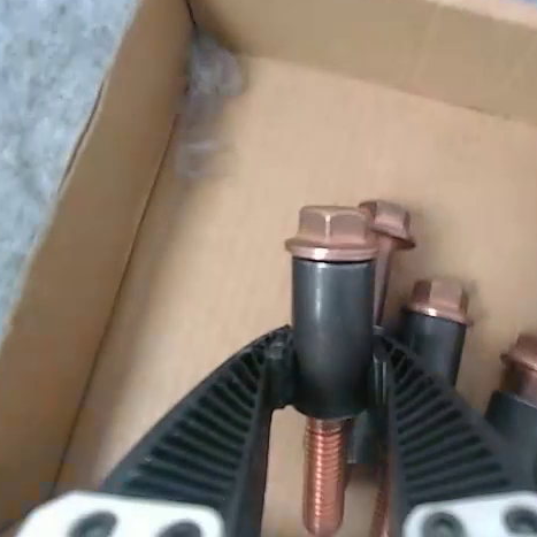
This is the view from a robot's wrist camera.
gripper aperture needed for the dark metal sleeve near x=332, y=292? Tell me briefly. The physical width of the dark metal sleeve near x=332, y=292 comes out to 0.7 in.
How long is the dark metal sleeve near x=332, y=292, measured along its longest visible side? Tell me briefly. The object referred to as the dark metal sleeve near x=332, y=292 is roughly 1.4 in long.
